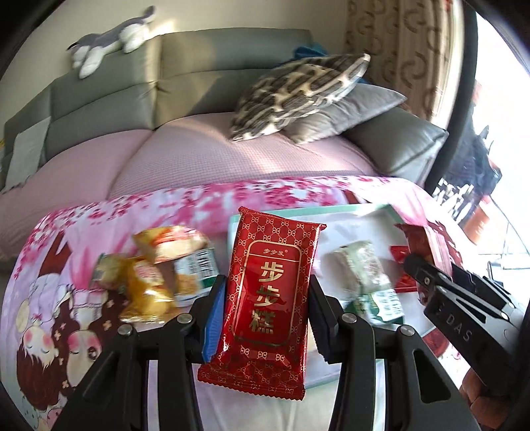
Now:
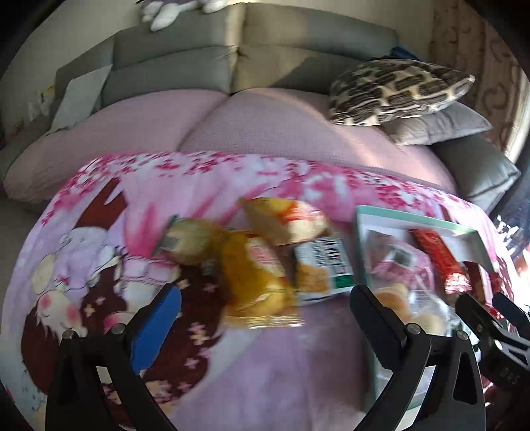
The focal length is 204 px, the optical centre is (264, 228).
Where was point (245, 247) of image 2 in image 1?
[133, 269]
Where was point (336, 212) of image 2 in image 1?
[220, 226]
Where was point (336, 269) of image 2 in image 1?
[204, 273]
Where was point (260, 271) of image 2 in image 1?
[142, 283]
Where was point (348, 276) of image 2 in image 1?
[214, 277]
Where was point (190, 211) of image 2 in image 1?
[112, 248]
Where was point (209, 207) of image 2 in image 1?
[125, 242]
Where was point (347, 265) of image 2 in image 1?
[214, 268]
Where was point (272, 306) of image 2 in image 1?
[155, 307]
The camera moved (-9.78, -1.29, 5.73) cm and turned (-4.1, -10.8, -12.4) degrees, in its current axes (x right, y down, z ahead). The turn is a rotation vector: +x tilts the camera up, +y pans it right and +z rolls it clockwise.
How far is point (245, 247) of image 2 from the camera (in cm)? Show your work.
In image 1: (133, 269)
Lens distortion: too large to triangulate
Depth ≈ 16.0 cm
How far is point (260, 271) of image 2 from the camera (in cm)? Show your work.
In image 1: (142, 283)
Lens distortion: too large to triangulate
Depth ≈ 14.9 cm
